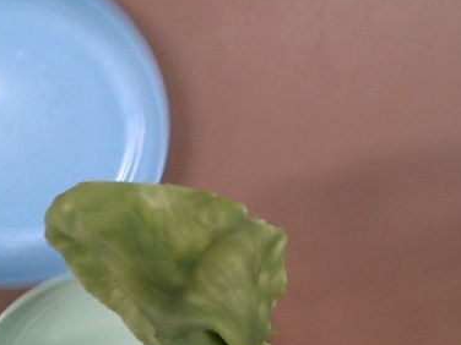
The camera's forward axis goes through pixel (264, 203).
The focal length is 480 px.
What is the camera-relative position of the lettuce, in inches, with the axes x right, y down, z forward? (-1.1, 0.7, 5.7)
